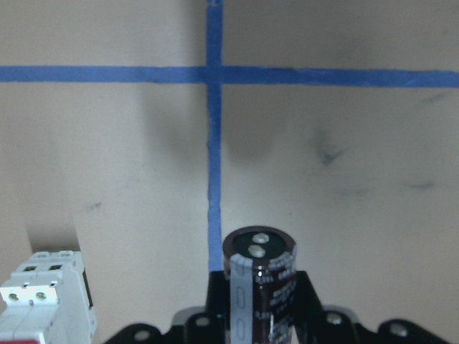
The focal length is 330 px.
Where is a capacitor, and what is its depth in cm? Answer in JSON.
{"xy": [259, 252], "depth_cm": 13.8}
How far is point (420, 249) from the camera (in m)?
0.262
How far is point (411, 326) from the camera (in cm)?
10.4
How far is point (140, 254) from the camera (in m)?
0.252
